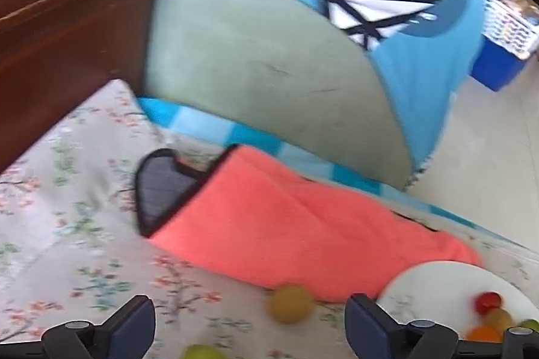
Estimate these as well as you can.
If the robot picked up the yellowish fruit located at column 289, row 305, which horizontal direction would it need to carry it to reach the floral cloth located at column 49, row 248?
Left.
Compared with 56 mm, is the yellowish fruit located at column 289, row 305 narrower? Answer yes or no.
Yes.
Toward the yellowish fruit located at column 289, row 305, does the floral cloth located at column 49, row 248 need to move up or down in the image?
Down.
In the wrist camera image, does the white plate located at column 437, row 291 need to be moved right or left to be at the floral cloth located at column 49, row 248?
Left.
